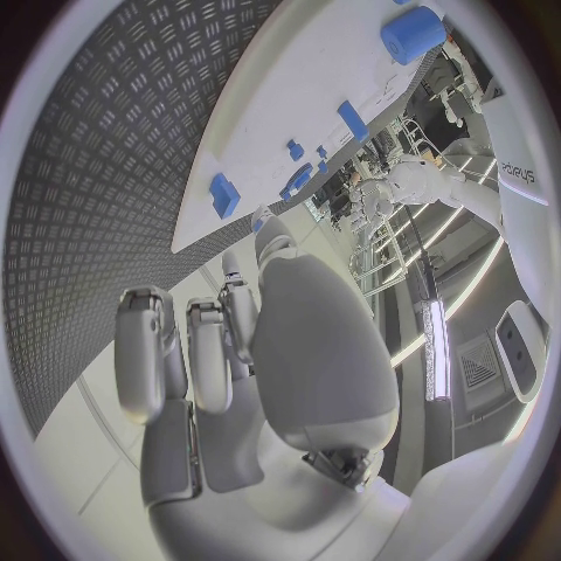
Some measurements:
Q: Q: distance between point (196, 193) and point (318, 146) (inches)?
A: About 8.6in.
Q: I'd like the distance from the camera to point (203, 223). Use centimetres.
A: About 17.0cm.
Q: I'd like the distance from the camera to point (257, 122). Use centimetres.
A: About 7.8cm.
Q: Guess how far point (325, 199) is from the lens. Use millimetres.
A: About 1725mm.
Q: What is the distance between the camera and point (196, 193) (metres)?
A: About 0.115m.
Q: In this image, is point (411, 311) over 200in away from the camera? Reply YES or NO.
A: NO.
